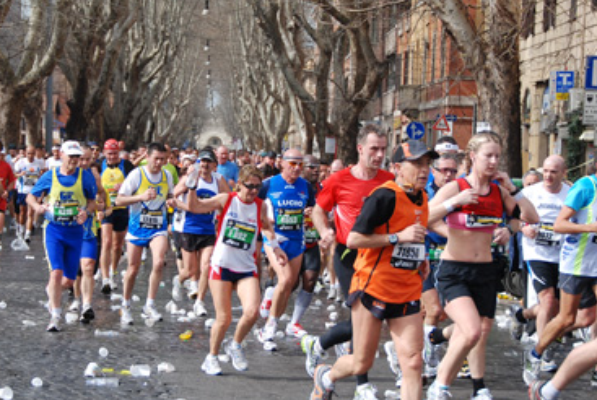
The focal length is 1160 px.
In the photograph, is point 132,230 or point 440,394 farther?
point 132,230

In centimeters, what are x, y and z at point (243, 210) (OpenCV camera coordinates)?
(-44, 8, 923)

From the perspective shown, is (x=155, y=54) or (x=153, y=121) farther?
(x=153, y=121)

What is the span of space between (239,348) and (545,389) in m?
3.02

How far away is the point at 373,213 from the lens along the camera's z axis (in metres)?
6.56

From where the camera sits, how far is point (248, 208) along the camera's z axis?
9.28 meters

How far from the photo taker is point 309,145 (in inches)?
1617

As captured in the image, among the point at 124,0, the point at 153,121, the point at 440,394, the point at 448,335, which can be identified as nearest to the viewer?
the point at 440,394

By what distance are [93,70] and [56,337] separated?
2730 cm

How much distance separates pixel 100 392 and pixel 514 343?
4.68 meters

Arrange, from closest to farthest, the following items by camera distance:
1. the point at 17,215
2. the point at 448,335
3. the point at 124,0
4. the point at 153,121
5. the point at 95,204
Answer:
1. the point at 448,335
2. the point at 95,204
3. the point at 17,215
4. the point at 124,0
5. the point at 153,121

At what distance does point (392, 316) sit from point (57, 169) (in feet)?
18.1

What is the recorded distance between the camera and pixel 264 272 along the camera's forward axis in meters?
17.7

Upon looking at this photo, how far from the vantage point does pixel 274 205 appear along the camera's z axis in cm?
1098

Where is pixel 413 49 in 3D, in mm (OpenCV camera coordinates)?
(5283, -6892, 53240)

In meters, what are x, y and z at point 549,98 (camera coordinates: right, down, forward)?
(4.75, -1.93, 22.16)

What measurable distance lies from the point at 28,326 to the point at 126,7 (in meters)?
24.5

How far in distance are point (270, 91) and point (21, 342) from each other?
136 ft

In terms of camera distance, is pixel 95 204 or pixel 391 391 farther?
pixel 95 204

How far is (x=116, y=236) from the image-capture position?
13.8m

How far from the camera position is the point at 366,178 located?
841cm

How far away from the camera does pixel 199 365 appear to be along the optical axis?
9.26 m

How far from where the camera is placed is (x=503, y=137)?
15.7m
